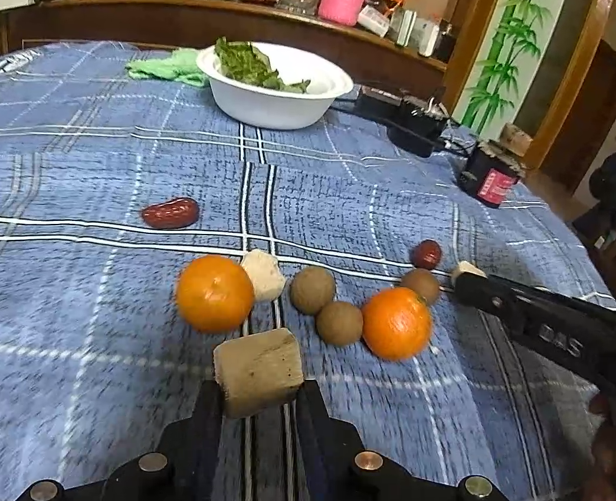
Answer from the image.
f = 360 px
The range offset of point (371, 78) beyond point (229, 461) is 56 cm.
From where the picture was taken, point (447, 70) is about 64 cm away.
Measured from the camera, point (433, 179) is 35 cm away.
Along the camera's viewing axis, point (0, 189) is 18 cm out.
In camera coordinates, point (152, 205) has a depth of 19 cm.
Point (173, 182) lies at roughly 22 cm from the camera.
